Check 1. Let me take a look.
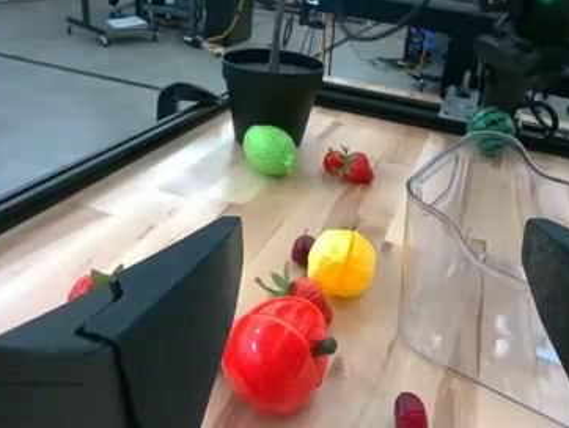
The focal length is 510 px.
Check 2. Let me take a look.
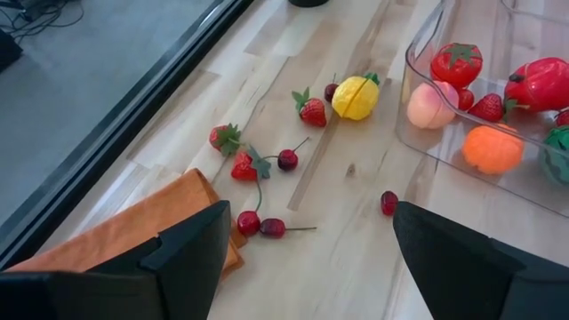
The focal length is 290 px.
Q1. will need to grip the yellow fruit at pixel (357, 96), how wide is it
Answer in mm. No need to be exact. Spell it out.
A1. Fifty-three millimetres

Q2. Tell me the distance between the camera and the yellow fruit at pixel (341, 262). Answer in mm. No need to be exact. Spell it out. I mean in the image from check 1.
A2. Three hundred sixty-one millimetres

